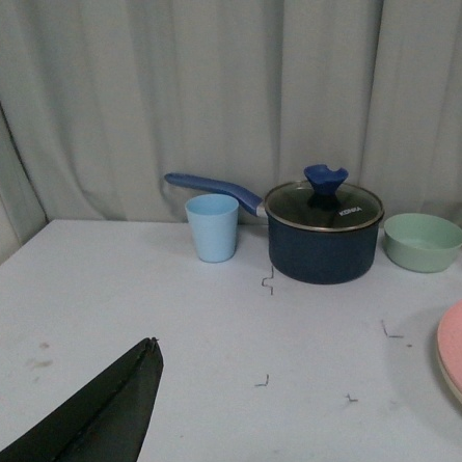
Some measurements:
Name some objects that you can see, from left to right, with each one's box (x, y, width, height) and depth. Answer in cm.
dark blue saucepan: [165, 165, 219, 119]; 52.3 cm
light blue cup: [185, 194, 54, 69]; 56.9 cm

